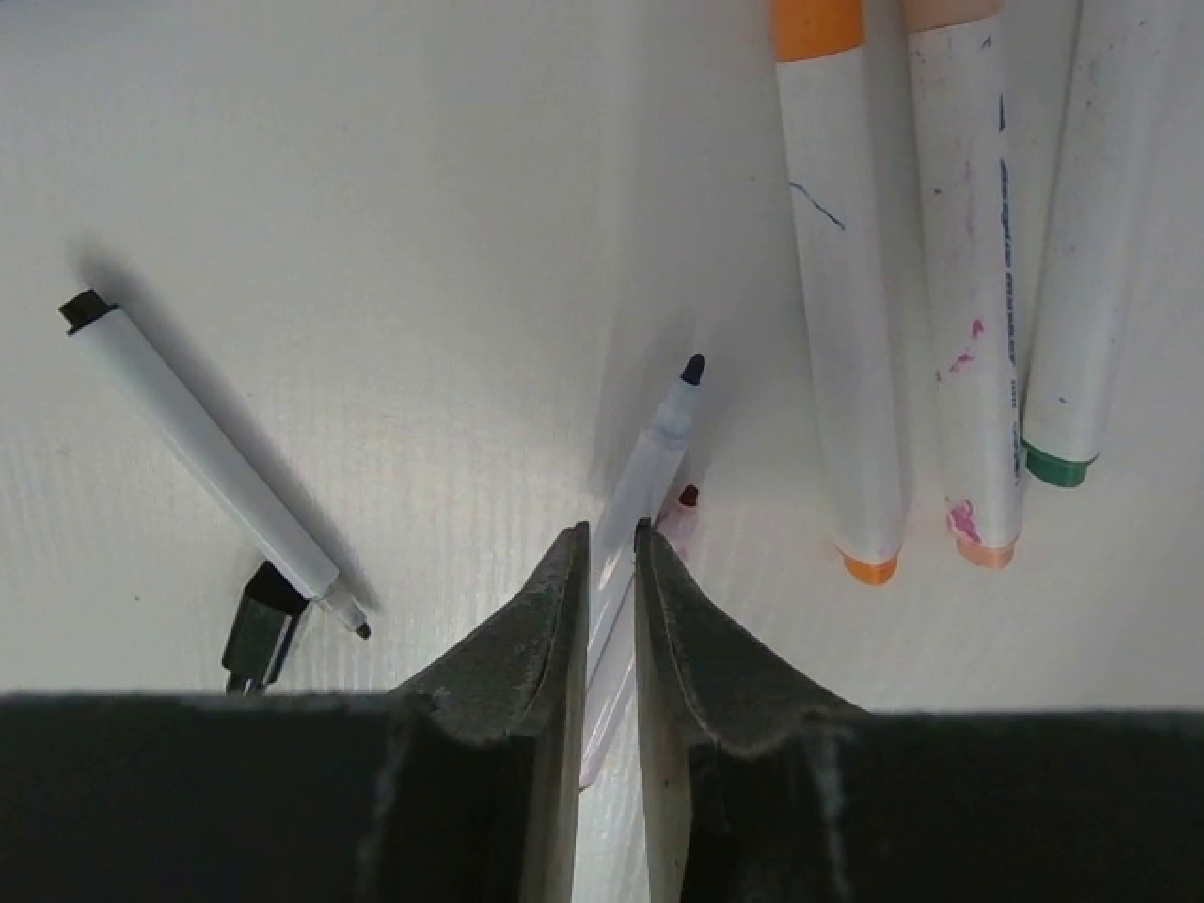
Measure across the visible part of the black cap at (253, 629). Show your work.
Real size ≈ 1.3 cm
Endpoints: (234, 621), (290, 645)
Apparent size = √((290 - 234)² + (645 - 621)²) = 61 px
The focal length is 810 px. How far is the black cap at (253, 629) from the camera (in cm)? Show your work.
Distance = focal length × real size / apparent size = 810 × 1.3 / 61 = 17.3 cm
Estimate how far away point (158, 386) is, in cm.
15.0
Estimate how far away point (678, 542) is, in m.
0.161
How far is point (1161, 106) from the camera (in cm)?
11.4
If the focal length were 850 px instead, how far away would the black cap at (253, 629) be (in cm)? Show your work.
Distance = focal length × real size / apparent size = 850 × 1.3 / 61 = 18.1 cm
